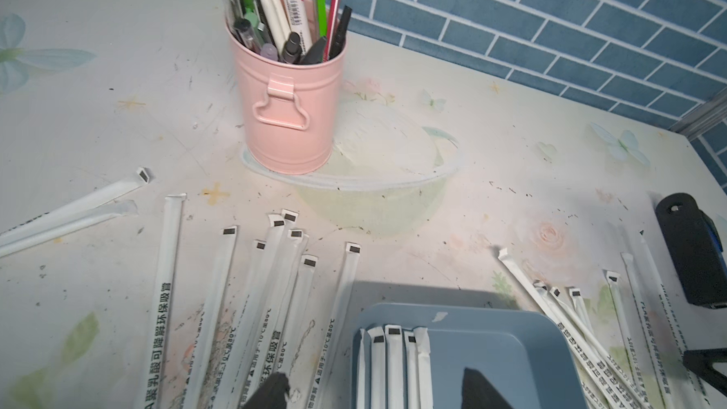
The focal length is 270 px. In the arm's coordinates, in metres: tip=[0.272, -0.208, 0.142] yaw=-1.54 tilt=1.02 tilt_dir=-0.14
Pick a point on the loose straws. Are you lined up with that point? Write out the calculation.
Loose straws: at (262, 295)
Where the gripper would land if lowered vertically: (324, 384)
Offset right in the image ~ -0.056 m
Offset up in the image ~ 0.060 m
Image right, in the arm's axes = (cos(yaw), sin(yaw)) = (cos(-1.54), sin(-1.54)) = (0.031, -1.000)
Image up, in the arm's axes = (-sin(yaw), cos(yaw)) = (1.000, 0.031)
Move = offset right * image right + offset up * image up = -0.056 * (0.031, -1.000) + 0.060 * (1.000, 0.031) = (0.058, 0.058) m
New position = tip + move = (0.272, -0.208) + (0.058, 0.058) = (0.330, -0.150) m
Length of the move = sqrt(0.058**2 + 0.058**2) = 0.082 m
Lined up (within 0.02 m)? 0.082 >= 0.02, so no
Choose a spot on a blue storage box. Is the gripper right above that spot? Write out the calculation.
Blue storage box: at (511, 364)
Where the gripper would land if lowered vertically: (324, 384)
Offset right in the image ~ 0.169 m
Offset up in the image ~ 0.015 m
Image right, in the arm's axes = (cos(yaw), sin(yaw)) = (cos(-1.54), sin(-1.54)) = (0.031, -1.000)
Image up, in the arm's axes = (-sin(yaw), cos(yaw)) = (1.000, 0.031)
Move = offset right * image right + offset up * image up = 0.169 * (0.031, -1.000) + 0.015 * (1.000, 0.031) = (0.020, -0.169) m
New position = tip + move = (0.272, -0.208) + (0.020, -0.169) = (0.292, -0.377) m
Length of the move = sqrt(0.020**2 + (-0.169)**2) = 0.170 m
Lined up (within 0.02 m)? 0.170 >= 0.02, so no
